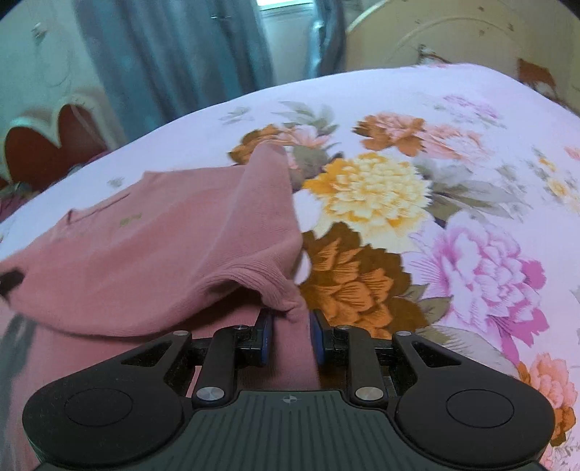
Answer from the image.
| more distant of the sheet near (453, 163) / the spot at pixel (486, 325) | The sheet near (453, 163). |
| range to the spot at pixel (237, 21) | 33 inches. |
| the spot at pixel (205, 160) distance from viewpoint | 13 inches. |
| the spot at pixel (319, 107)–the sheet near (453, 163) distance | 9 inches. |
